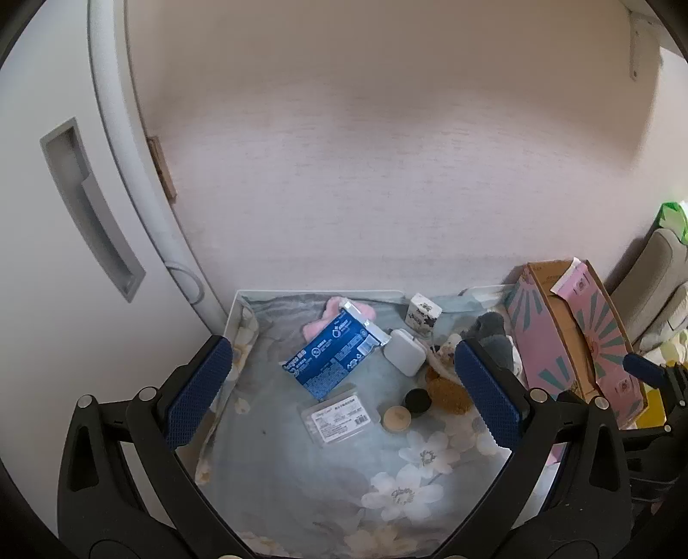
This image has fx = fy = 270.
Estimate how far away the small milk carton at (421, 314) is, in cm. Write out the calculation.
Real size ≈ 4.8 cm
Endpoints: (407, 308), (436, 321)
Apparent size = √((436 − 407)² + (321 − 308)²) = 32 px
Distance from the camera = focal length × real size / apparent size = 270 × 4.8 / 32 = 40.5 cm
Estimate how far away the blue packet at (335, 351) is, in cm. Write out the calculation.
Real size ≈ 7.2 cm
Endpoints: (316, 333), (354, 369)
Apparent size = √((354 − 316)² + (369 − 333)²) = 52 px
Distance from the camera = focal length × real size / apparent size = 270 × 7.2 / 52 = 37.4 cm
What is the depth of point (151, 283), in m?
0.277
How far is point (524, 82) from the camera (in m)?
0.178
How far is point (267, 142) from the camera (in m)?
0.246
